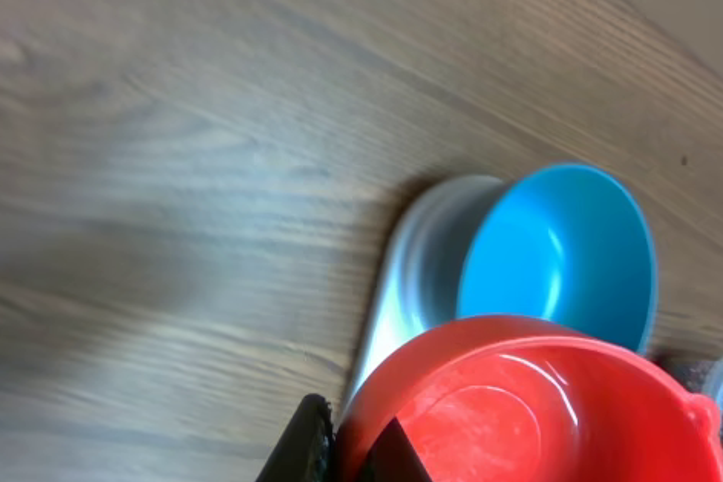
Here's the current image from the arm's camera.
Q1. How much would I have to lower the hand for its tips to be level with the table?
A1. Around 0.233 metres.

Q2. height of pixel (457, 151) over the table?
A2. Around 0.000 metres.

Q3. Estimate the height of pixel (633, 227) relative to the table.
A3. Around 0.101 metres.

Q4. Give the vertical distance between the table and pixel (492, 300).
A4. Around 0.041 metres.

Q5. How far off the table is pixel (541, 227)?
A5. Around 0.048 metres.

